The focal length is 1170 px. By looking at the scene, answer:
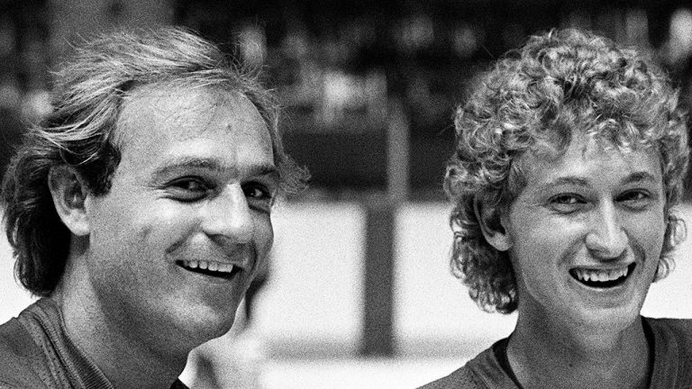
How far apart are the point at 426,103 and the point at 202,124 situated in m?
4.90

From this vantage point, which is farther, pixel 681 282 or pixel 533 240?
pixel 681 282

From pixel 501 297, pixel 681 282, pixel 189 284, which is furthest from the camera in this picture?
pixel 681 282

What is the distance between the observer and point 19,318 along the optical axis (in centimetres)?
205

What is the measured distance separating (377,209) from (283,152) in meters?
4.23

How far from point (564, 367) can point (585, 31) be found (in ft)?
2.24

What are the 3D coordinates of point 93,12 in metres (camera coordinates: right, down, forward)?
(-0.99, -0.71, 4.57)

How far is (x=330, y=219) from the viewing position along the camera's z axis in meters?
6.54

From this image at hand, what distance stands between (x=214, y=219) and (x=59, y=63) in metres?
0.61

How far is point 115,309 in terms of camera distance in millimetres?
2049

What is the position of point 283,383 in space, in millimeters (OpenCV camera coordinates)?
(-313, 943, 5855)

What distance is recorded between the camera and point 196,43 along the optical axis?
2.21m

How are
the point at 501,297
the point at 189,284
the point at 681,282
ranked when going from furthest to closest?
the point at 681,282, the point at 501,297, the point at 189,284

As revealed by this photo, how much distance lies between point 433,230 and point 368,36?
1.31 meters

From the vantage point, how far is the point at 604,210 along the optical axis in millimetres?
2057

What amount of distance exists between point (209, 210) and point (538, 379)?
0.70 metres

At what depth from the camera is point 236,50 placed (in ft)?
7.61

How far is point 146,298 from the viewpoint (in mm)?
2014

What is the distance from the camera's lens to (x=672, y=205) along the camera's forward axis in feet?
7.50

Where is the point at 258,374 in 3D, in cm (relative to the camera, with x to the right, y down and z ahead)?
(-35, 72, 468)

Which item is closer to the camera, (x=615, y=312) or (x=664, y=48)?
(x=615, y=312)

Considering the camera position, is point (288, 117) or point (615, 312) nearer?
point (615, 312)

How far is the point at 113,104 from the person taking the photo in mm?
2066
